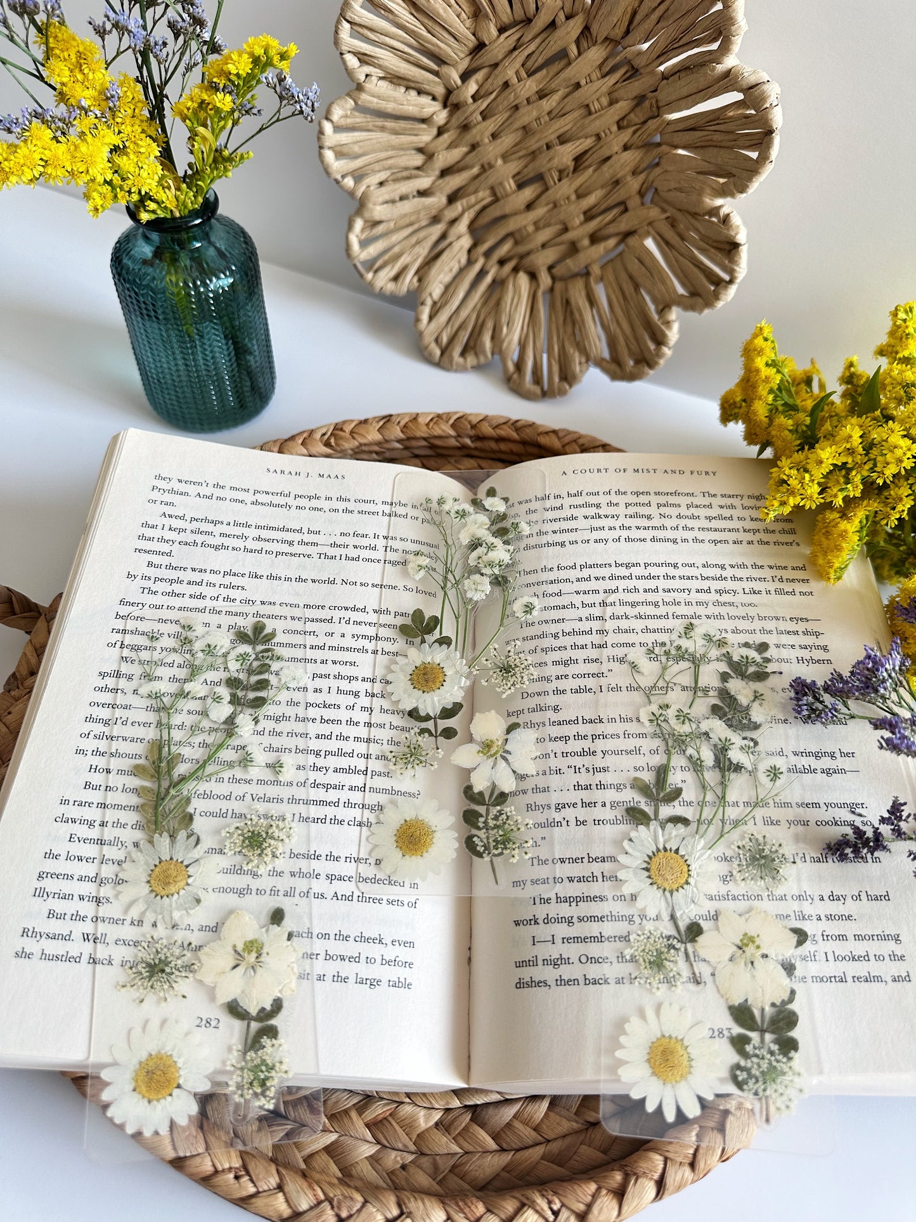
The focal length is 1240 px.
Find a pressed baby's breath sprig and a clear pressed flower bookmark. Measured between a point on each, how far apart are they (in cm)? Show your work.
Pressed baby's breath sprig: at (204, 713), depth ~ 41.1 cm
Clear pressed flower bookmark: at (199, 884), depth ~ 38.2 cm
Gap across the image ~ 5.0 cm
Depth gap = 41.1 - 38.2 = 2.9 cm
Total distance = sqrt(gap across the image**2 + depth gap**2) = sqrt(5.0**2 + 2.9**2) = 5.8 cm
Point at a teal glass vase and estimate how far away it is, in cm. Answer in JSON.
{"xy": [197, 318], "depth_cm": 49.3}
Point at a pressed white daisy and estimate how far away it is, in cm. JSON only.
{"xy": [156, 1078], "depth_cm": 35.8}
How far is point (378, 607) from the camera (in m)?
0.439
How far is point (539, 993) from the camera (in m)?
0.376
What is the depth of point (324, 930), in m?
0.380
